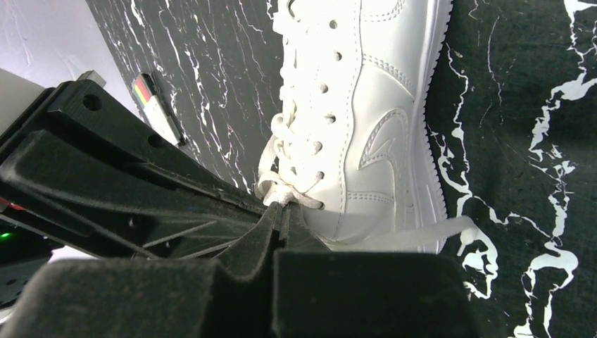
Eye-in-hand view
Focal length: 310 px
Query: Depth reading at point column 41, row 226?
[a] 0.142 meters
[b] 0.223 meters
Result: [a]
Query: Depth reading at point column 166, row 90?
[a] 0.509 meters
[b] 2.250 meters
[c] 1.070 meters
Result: [a]
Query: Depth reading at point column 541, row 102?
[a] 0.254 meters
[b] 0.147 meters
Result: [b]
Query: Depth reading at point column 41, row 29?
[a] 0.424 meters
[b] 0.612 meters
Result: [b]
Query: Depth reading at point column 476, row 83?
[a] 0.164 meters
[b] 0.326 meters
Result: [a]
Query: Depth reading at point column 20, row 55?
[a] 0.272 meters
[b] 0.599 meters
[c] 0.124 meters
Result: [b]
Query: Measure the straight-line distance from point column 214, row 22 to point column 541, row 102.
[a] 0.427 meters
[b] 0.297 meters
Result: [b]
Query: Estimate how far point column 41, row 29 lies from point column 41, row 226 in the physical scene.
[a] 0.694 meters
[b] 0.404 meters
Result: [a]
